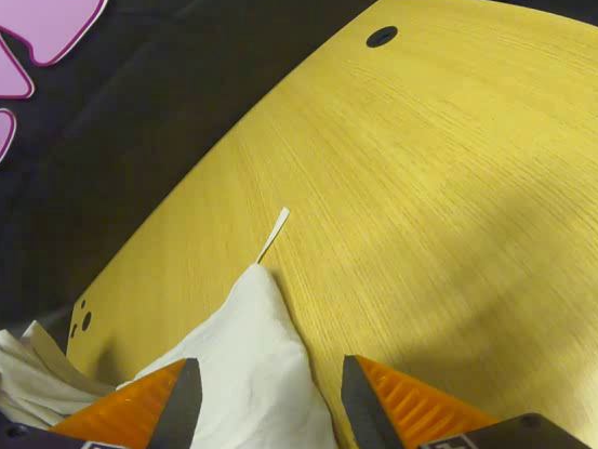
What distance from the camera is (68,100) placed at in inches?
16.29

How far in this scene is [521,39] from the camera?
0.856 ft

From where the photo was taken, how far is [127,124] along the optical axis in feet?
1.645

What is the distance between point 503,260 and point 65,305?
0.896 meters

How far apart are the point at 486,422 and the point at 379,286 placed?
17.3cm

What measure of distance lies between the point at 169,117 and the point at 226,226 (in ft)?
0.856

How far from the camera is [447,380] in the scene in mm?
184

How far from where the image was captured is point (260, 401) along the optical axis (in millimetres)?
233

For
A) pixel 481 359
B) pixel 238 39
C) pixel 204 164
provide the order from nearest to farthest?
pixel 481 359 < pixel 238 39 < pixel 204 164

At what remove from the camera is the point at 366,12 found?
0.521 meters

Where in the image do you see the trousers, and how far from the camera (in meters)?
[255,401], 0.235 meters

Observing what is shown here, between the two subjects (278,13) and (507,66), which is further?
(278,13)

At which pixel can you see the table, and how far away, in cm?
(536, 196), 20.0 cm

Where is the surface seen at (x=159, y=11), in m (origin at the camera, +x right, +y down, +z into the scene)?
(-0.191, -0.350, 0.383)

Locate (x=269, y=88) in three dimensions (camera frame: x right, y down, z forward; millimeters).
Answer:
(-47, -278, 579)

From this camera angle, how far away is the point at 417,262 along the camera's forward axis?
0.244 metres

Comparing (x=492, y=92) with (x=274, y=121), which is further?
(x=274, y=121)

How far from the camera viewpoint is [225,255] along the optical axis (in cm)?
40.5

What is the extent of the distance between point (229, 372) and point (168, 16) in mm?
521
